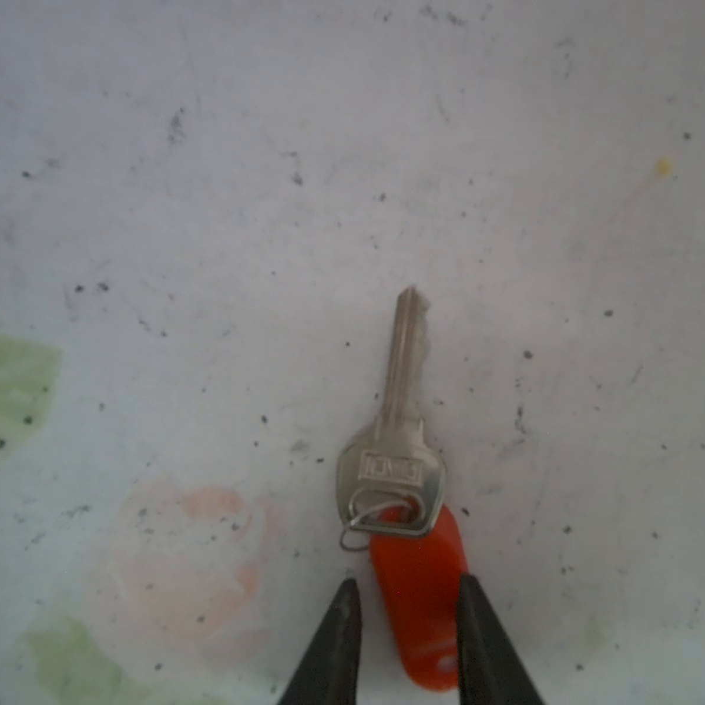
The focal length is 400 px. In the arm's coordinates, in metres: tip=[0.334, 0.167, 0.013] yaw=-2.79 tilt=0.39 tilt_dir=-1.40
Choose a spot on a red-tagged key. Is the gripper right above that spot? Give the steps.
Red-tagged key: at (417, 566)
Going straight down, the gripper lands at: (403, 599)
Error right in the picture ≈ 0.003 m
Error up in the picture ≈ 0.008 m
Picture right, in the arm's axes = (cos(yaw), sin(yaw)) = (cos(-2.79), sin(-2.79)) = (-0.939, -0.344)
Picture up, in the arm's axes = (-sin(yaw), cos(yaw)) = (0.344, -0.939)
Move = error right * picture right + error up * picture up = 0.003 * (-0.939, -0.344) + 0.008 * (0.344, -0.939) = (0.000, -0.009) m
Goal = tip + move = (0.334, 0.167) + (0.000, -0.009) = (0.334, 0.158) m
Length of the move = sqrt(0.000^2 + (-0.009)^2) = 0.009 m
Lined up (within 0.02 m)? 0.009 < 0.02, so yes
